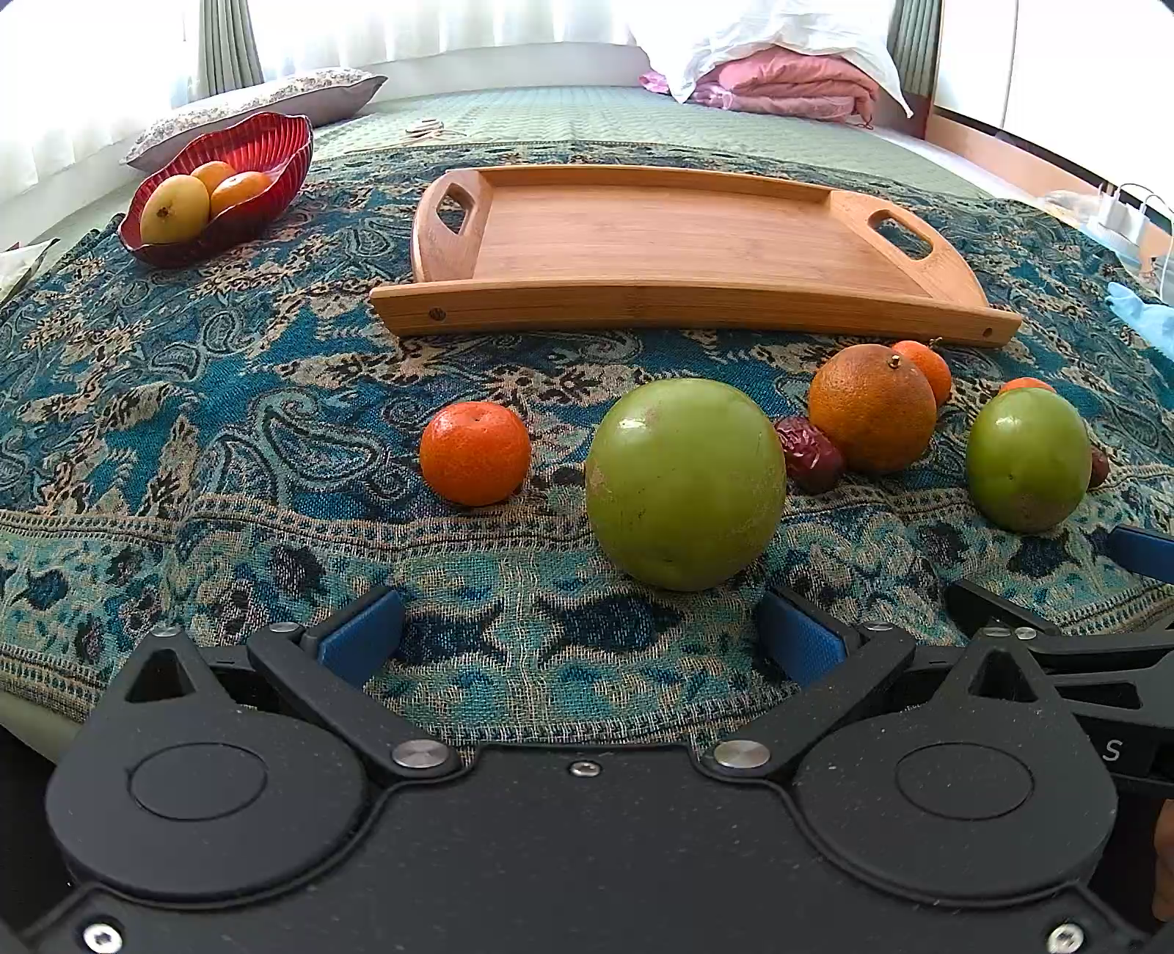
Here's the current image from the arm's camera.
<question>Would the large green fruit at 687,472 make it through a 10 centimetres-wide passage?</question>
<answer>Yes.</answer>
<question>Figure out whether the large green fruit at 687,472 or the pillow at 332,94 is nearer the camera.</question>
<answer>The large green fruit.</answer>
